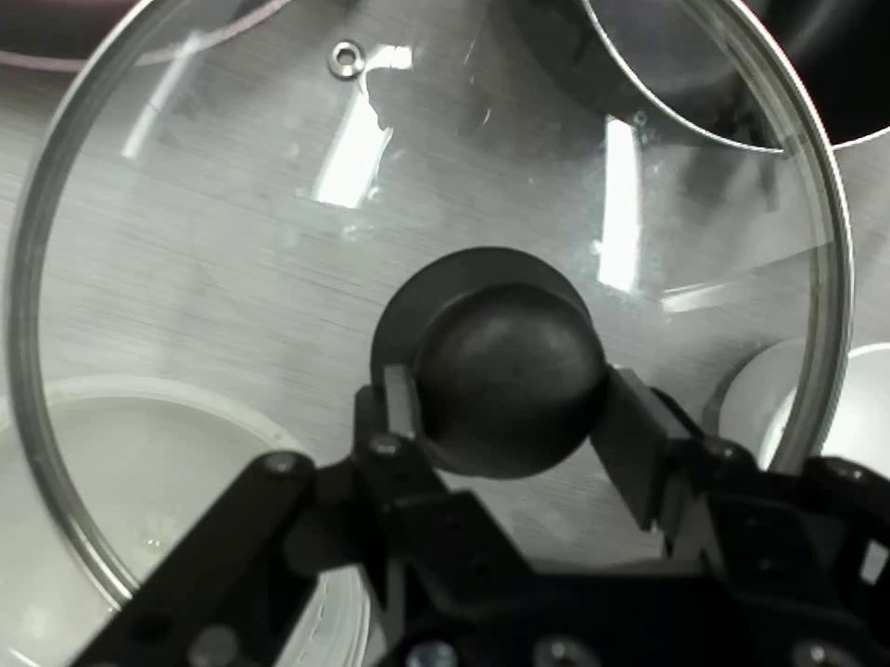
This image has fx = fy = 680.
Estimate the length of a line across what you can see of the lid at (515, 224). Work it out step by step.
Physical span ≈ 23.7 cm
Endpoints: (7, 327), (834, 161)
Apparent span = √((834 − 7)² + (327 − 161)²) = 843 px
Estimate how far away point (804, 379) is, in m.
0.21
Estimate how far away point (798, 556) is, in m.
0.09
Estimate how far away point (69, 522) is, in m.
0.19
